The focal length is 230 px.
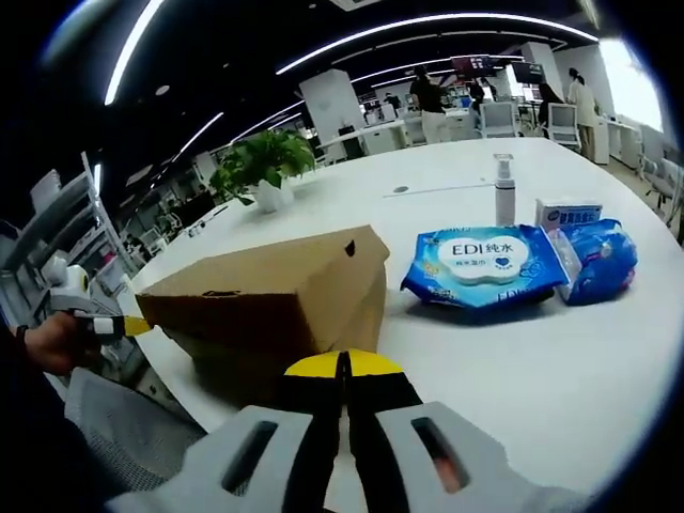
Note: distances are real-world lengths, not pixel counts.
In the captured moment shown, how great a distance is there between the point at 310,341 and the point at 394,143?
3242 millimetres

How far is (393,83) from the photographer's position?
495.3 cm

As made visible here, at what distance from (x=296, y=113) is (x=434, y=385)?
260.57 inches

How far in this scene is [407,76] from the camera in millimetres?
4706

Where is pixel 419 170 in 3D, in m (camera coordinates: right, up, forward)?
(0.233, 0.251, 0.629)

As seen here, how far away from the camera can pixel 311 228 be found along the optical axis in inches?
20.68

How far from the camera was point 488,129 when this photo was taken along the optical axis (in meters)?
1.80

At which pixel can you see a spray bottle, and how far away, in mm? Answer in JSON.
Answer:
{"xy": [503, 189], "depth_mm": 227}

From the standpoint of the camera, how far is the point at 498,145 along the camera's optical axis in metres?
0.65

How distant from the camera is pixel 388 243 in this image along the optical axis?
0.37 meters

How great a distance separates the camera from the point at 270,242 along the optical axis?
54.4 cm

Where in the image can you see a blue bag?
(599, 257)

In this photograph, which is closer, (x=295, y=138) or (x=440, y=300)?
(x=440, y=300)

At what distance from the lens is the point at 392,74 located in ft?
15.49

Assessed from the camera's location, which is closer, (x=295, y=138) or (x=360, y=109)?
(x=295, y=138)

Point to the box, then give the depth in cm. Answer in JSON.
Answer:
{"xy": [278, 295], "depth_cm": 9.8}

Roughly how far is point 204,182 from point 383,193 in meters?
6.64

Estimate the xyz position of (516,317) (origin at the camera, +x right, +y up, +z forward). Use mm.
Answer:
(177, -67, 172)

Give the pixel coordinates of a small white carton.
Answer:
(566,212)

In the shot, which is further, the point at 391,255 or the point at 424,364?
the point at 391,255

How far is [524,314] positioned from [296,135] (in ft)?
2.60
